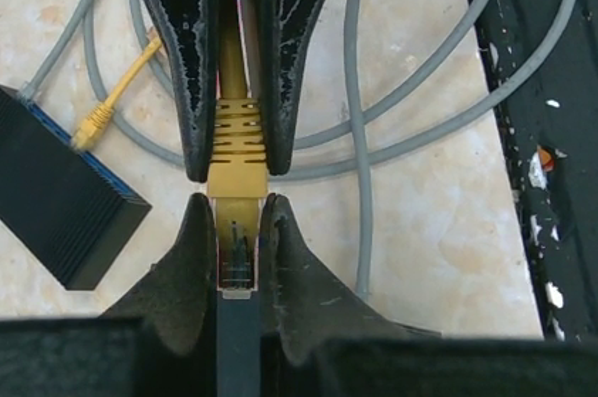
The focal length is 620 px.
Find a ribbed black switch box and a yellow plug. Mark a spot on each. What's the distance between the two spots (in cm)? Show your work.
Ribbed black switch box: at (53, 194), depth ≈ 37.9 cm
Yellow plug: at (95, 124), depth ≈ 39.0 cm
Gap in the image plane ≈ 5.0 cm
Depth gap = 39.0 - 37.9 = 1.1 cm
Straight-line distance = √(gap in the image plane² + depth gap²) = √(5.0² + 1.1²) = 5.1 cm
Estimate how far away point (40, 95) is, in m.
0.432
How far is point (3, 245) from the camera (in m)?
0.418
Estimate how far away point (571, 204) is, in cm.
29.8
